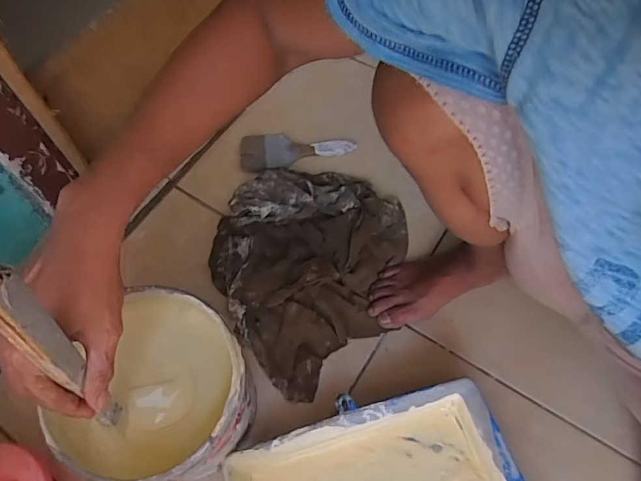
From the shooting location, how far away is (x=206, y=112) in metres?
0.318

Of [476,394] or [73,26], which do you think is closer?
[476,394]

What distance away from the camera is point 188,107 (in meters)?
0.308

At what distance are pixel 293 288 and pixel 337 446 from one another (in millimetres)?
199

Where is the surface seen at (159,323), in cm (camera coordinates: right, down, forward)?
(-17.4, 8.9, 47.1)

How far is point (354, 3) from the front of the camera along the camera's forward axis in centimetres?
25.8

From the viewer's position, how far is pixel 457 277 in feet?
1.931

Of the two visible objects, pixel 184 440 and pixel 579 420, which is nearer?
pixel 184 440

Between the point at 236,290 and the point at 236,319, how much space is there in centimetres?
4.0

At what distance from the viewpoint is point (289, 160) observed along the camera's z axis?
727 mm

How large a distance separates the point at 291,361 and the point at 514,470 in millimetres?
269

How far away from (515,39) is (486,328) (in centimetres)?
47.3

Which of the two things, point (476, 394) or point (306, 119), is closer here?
point (476, 394)

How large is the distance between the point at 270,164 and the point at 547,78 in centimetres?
55.0

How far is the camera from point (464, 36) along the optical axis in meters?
0.230

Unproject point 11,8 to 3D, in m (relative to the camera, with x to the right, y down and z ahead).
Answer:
(-1.008, -0.754, 1.393)

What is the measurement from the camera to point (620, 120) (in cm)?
21.5

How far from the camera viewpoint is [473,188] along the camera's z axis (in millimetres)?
308

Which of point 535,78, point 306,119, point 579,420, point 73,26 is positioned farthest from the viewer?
point 73,26

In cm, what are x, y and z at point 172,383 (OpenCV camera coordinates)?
(-14.7, 14.1, 43.4)

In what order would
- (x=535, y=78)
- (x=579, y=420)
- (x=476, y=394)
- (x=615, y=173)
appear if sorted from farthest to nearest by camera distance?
1. (x=579, y=420)
2. (x=476, y=394)
3. (x=615, y=173)
4. (x=535, y=78)

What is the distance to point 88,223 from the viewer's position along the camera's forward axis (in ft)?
0.865

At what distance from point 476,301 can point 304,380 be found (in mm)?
253
